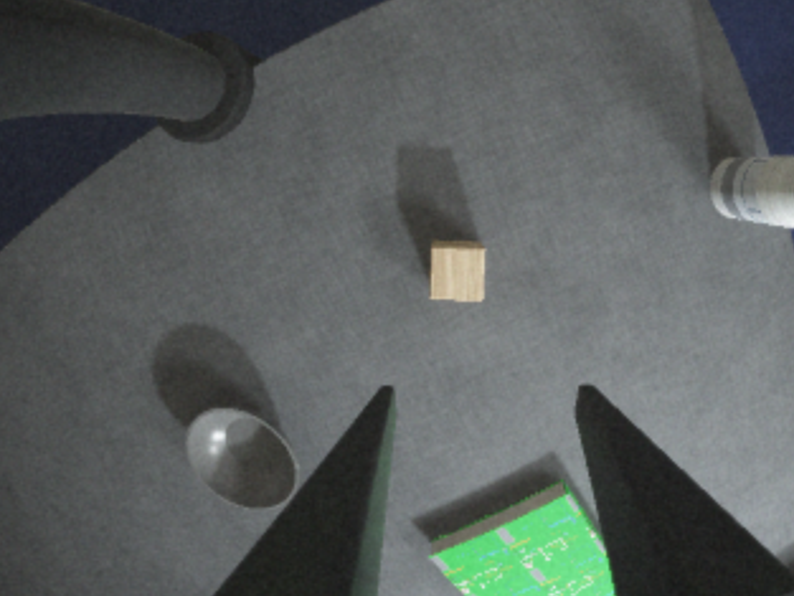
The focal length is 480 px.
<question>How far does the TCP still need to travel forward to reach the level of the bowl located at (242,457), in centimetres? Tell me briefly.</question>
<answer>Around 18.7 centimeters to go.</answer>
<question>How far does the TCP still need to travel forward to reach the level of the bottle, in centimetres? Tell me briefly.</question>
<answer>Around 17.5 centimeters to go.</answer>
<question>How far does the TCP still need to travel forward to reach the level of the cube, in centimetres? Tell me briefly.</question>
<answer>Around 20.1 centimeters to go.</answer>
<question>How far does the TCP still need to travel forward to reach the level of the book, in centimetres? Tell me briefly.</question>
<answer>Around 14.7 centimeters to go.</answer>
<question>How far does the TCP still need to travel forward to reach the level of point (523,551), in centimetres? Tell me briefly.</question>
<answer>Around 15.3 centimeters to go.</answer>
<question>How far does the TCP still need to travel forward to reach the level of point (681,427), in centimetres? Tell me briefly.</question>
<answer>Around 20.5 centimeters to go.</answer>
<question>Please say whether the book lies to the right of the robot's hand. Yes or no?</question>
<answer>Yes.</answer>
